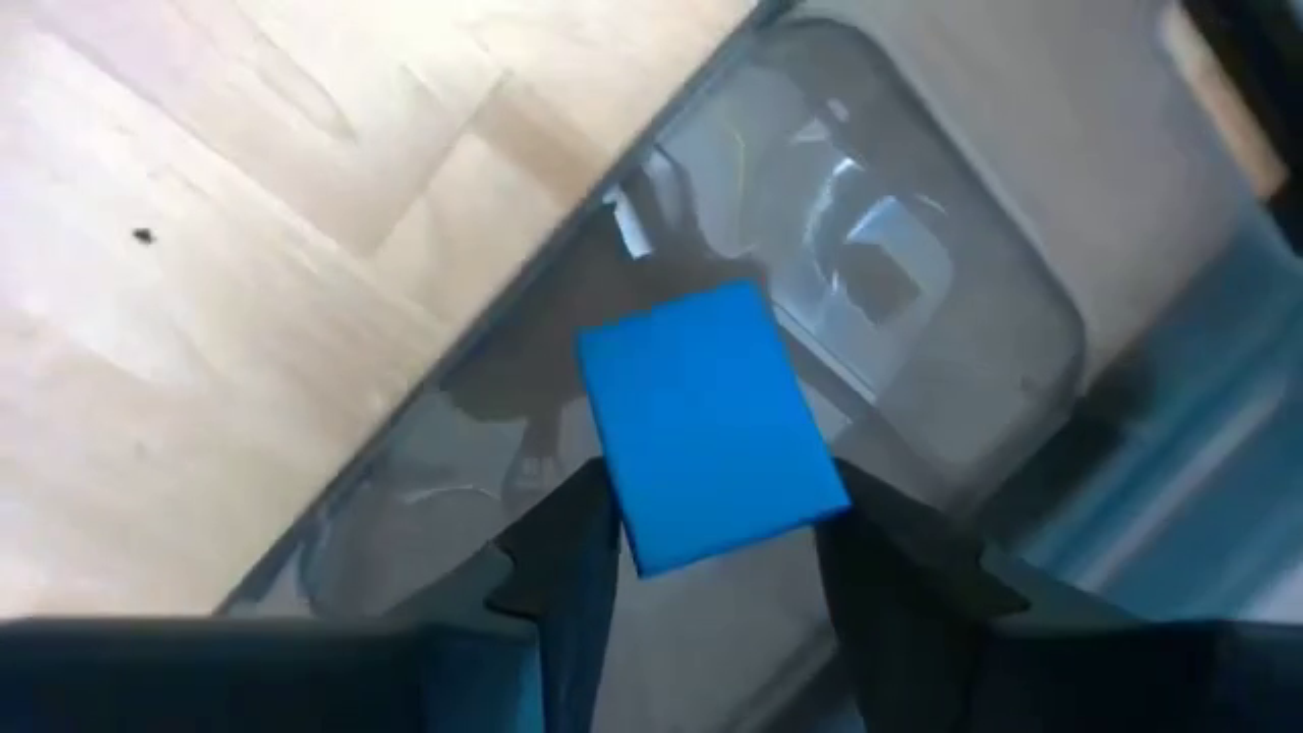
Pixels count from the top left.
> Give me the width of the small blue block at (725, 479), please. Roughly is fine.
3 cm
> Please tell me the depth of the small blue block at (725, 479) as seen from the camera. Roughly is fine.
9 cm
